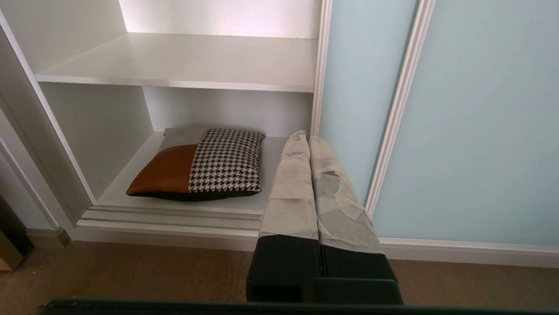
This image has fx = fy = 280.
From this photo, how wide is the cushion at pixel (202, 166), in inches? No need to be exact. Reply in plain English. The cushion at pixel (202, 166) is roughly 15 in across.
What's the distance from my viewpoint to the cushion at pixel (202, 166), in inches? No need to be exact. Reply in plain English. The camera is separated from the cushion at pixel (202, 166) by 38 in.
